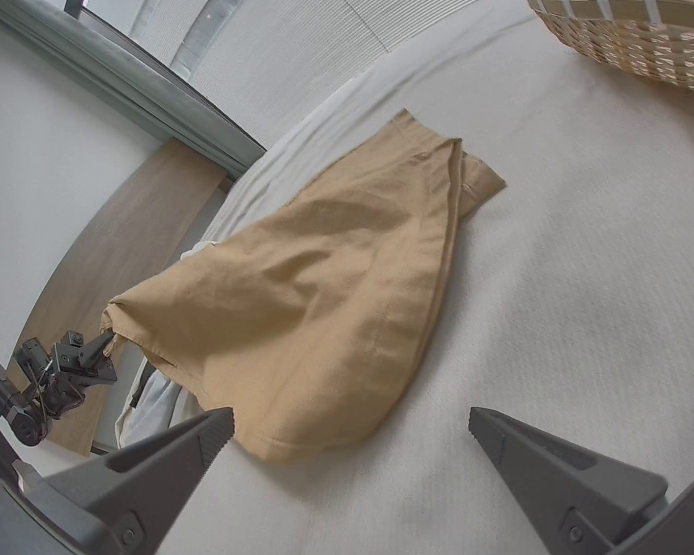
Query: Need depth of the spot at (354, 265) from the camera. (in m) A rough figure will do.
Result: 0.18
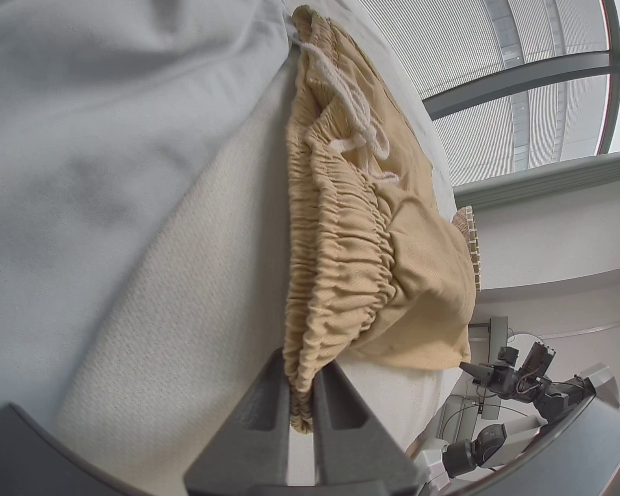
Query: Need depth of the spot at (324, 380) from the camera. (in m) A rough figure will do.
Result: 0.07
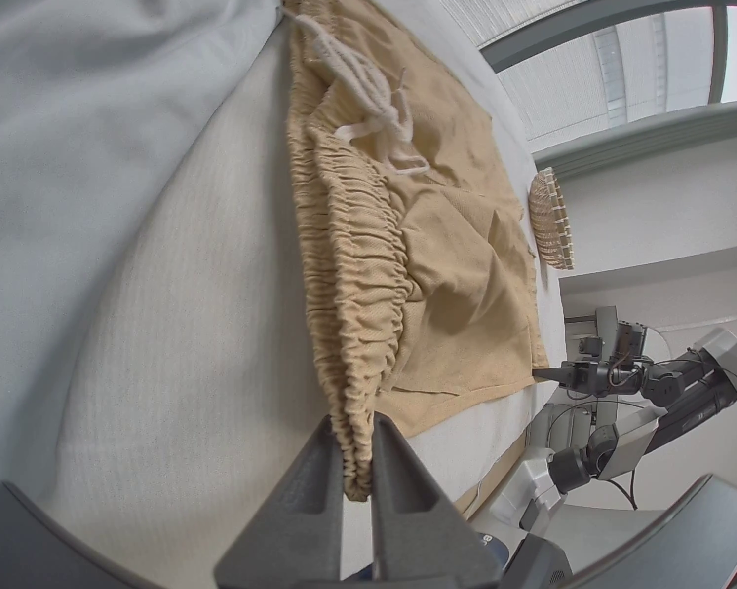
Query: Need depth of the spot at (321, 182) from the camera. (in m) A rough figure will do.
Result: 0.09
